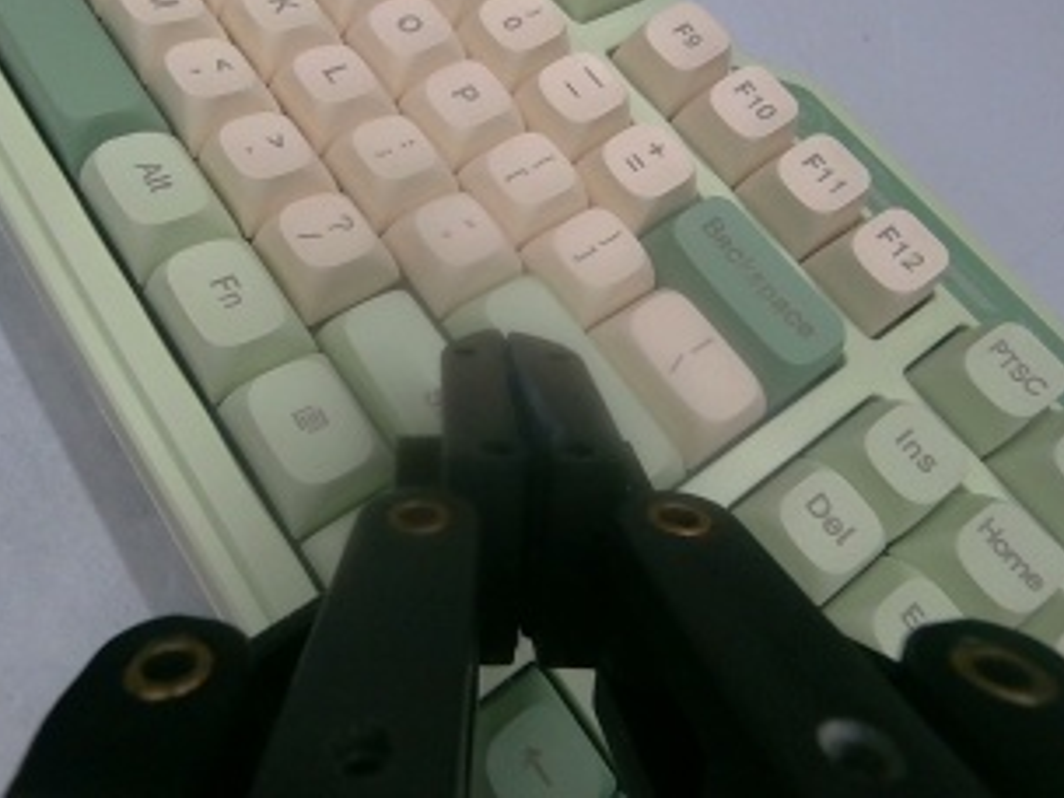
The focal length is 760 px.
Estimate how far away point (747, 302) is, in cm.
12.4
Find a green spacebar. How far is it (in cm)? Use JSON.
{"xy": [85, 99], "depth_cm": 12.2}
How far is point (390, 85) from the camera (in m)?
0.139
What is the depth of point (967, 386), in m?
0.124
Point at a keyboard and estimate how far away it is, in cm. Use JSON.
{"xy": [334, 162], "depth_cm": 12.8}
